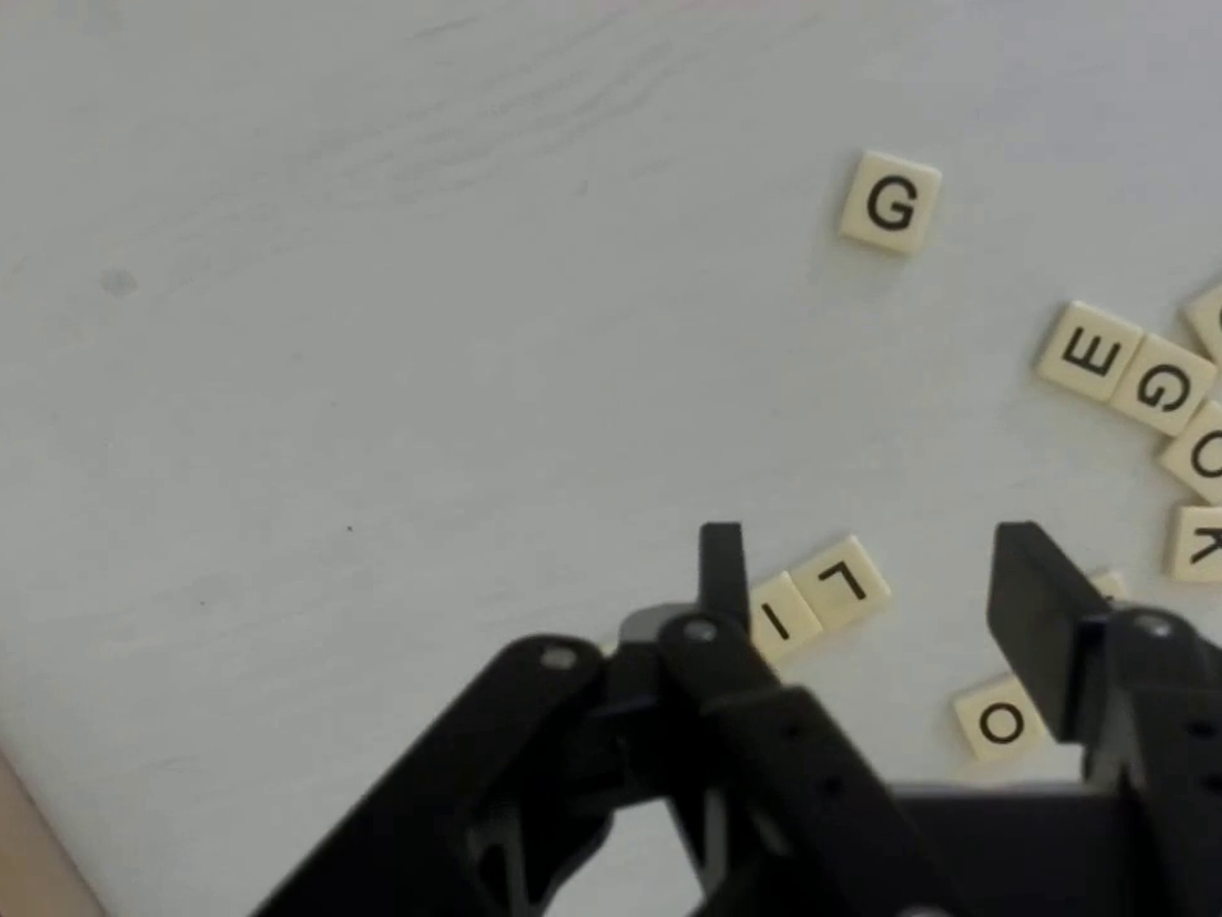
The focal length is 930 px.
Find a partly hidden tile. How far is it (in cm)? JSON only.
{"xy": [843, 587], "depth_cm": 23.1}
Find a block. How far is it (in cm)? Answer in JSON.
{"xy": [887, 212], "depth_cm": 20.7}
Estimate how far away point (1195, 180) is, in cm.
20.4
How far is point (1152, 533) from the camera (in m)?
0.224
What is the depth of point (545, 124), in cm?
20.8
